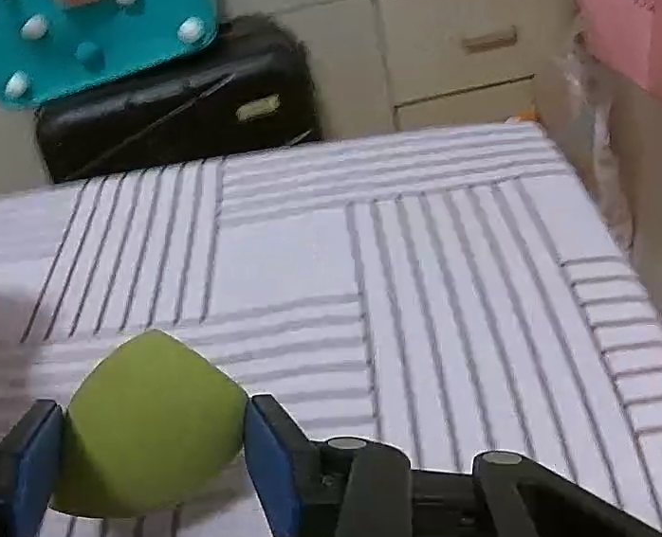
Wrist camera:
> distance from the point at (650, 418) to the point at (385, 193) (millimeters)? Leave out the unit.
147
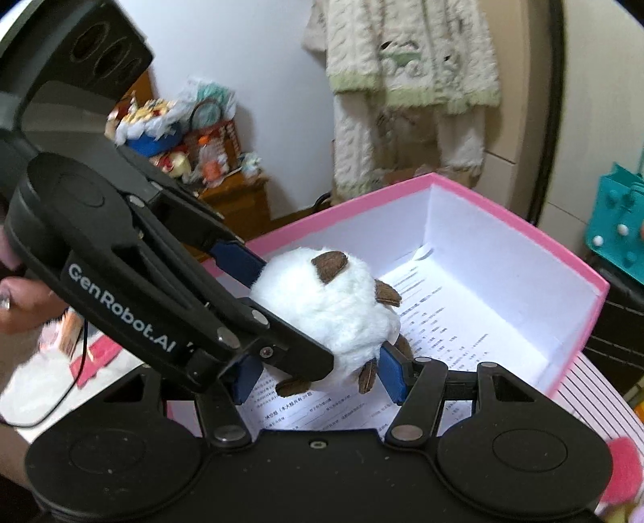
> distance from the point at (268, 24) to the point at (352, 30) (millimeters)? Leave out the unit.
647
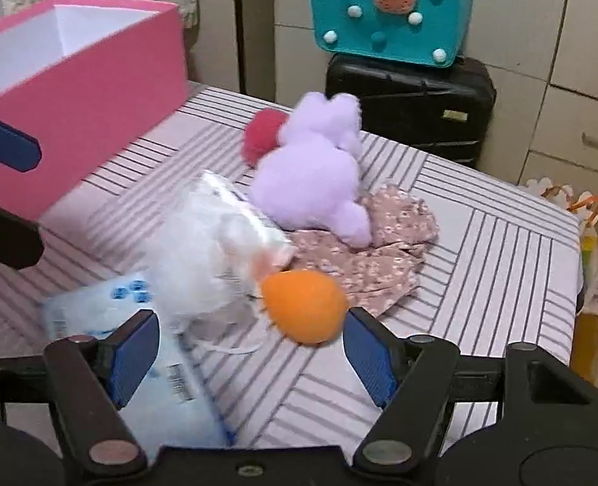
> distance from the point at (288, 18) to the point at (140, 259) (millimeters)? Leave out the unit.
960
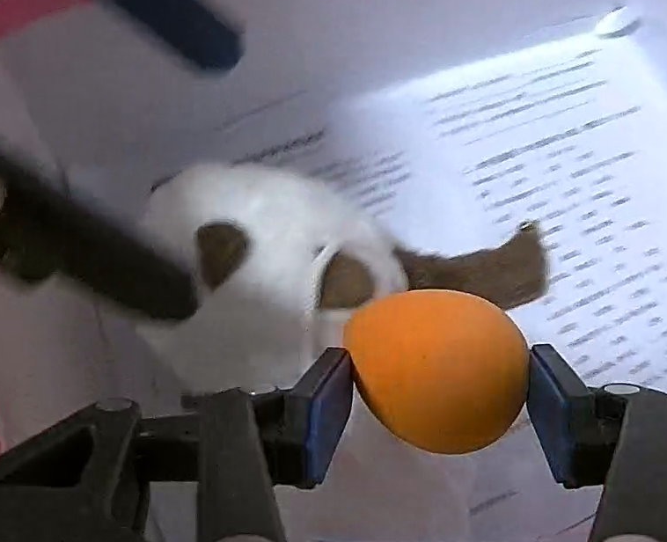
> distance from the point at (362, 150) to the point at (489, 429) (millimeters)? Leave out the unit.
166
